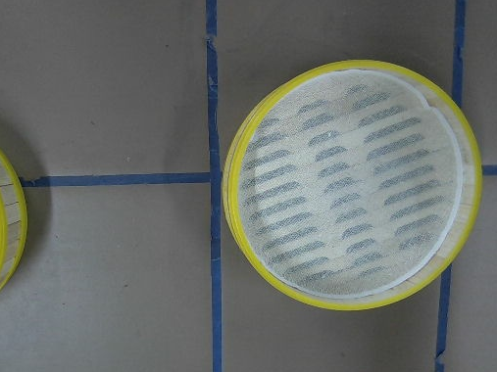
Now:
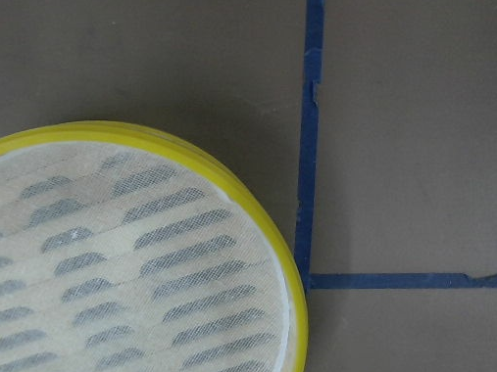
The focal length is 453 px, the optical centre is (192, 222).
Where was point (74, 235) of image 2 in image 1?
[329, 134]
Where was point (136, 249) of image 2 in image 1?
[366, 142]
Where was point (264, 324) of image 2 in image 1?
[441, 189]
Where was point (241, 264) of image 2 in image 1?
[428, 151]
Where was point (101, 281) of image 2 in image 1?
[343, 164]
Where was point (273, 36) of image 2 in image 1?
[436, 20]
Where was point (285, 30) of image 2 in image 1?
[443, 17]
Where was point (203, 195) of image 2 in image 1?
[406, 108]
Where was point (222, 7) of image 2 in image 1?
[407, 4]
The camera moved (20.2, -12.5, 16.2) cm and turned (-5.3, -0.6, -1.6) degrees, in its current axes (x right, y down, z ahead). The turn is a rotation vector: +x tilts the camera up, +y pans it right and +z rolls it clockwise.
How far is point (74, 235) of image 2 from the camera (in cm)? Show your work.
In image 1: (329, 134)
Lens distortion: small
Corrected for the turn = (329, 134) rotated by (5.3, 0.6, 1.6) degrees = (340, 93)
Parallax in x = 340 - 74 = 266 px
Pixels from centre = 340 - 192 = 148 px
Depth = (focal length * move right - pixels from centre * move ahead) / parallax = (453 * 20.2 - 148 * 16.2) / 266 = (9150.6 - 2397.6) / 266 = 6753 / 266 = 25.4 cm
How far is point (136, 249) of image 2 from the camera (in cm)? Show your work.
In image 1: (366, 142)
Lens distortion: small
Corrected for the turn = (366, 142) rotated by (5.3, 0.6, 1.6) degrees = (378, 103)
Parallax in x = 378 - 136 = 242 px
Pixels from centre = 378 - 192 = 186 px
Depth = (focal length * move right - pixels from centre * move ahead) / parallax = (453 * 20.2 - 186 * 16.2) / 242 = (9150.6 - 3013.2) / 242 = 6137.4 / 242 = 25.4 cm
